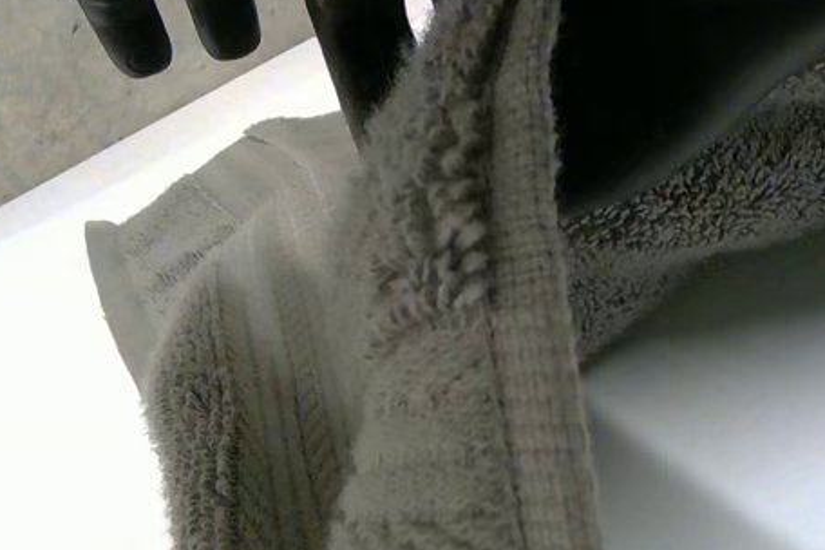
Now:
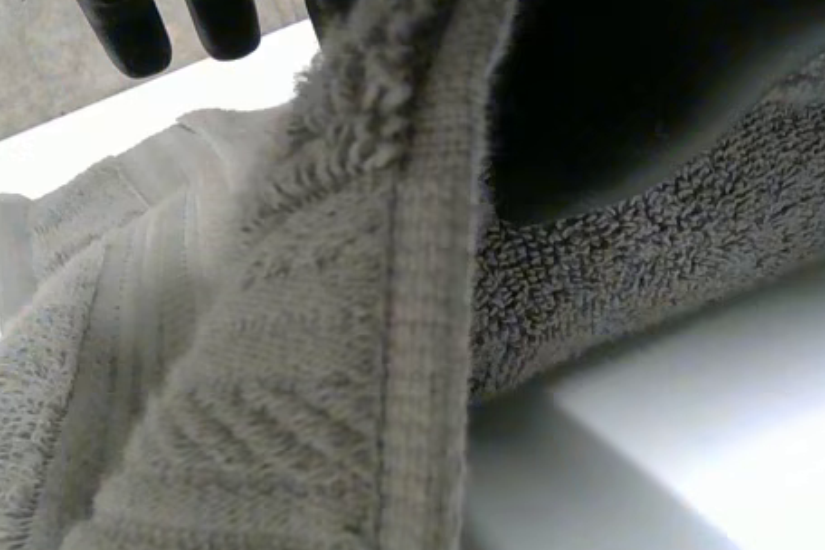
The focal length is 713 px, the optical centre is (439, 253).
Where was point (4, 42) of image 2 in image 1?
[60, 75]
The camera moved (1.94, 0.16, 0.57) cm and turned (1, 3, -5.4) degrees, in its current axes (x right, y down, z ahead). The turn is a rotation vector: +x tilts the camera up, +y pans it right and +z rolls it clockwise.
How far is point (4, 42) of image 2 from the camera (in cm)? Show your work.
Same point in image 1: (60, 75)
Lens distortion: small
With the camera's turn undone = (60, 75) rotated by (-1, -3, 5.4) degrees = (31, 46)
Parallax in x = 31 − 4 = 27 px
Pixels from centre = 31 − 439 = -408 px
Depth = (focal length × move right − pixels from centre × move ahead) ÷ parallax = (713 × 1.94 − (-408) × 0.57) ÷ 27 = (1383.22 − (-232.56)) ÷ 27 = 1615.78 ÷ 27 = 59.8 cm
